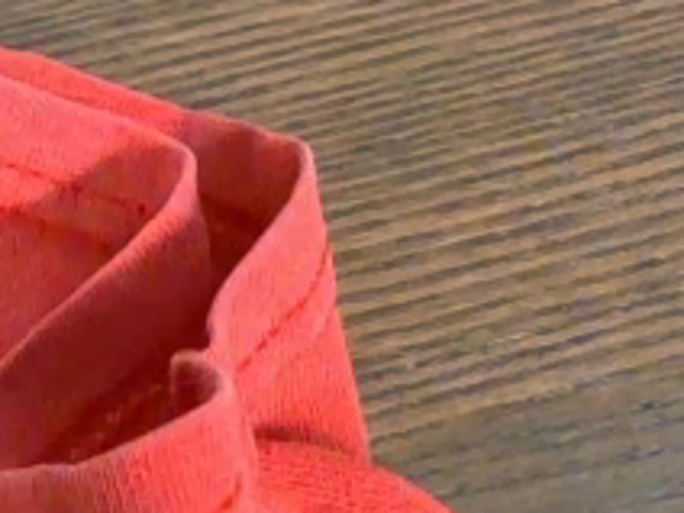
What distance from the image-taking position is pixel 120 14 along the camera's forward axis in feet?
0.45

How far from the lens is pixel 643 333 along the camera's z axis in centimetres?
13.4

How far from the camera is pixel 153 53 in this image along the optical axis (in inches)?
5.35

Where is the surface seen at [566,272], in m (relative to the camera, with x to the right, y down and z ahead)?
(0.027, 0.002, 0.135)

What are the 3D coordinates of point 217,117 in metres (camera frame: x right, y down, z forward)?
(-0.016, -0.017, 0.130)

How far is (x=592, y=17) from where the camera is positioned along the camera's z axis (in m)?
0.15

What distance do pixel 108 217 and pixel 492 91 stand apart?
53 mm

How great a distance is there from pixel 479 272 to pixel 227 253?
1.26 inches

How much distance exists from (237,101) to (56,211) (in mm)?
28

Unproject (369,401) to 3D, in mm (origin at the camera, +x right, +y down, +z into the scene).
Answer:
(3, 18, 127)

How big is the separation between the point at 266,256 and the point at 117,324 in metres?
0.02

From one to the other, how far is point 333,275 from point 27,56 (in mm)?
48

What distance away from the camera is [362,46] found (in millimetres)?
140

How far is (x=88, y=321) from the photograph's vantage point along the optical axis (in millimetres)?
114

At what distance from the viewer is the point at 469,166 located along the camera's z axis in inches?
5.41

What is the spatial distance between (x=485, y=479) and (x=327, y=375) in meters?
0.02

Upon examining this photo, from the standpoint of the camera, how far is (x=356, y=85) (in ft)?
0.45

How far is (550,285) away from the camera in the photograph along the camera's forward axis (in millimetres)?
134
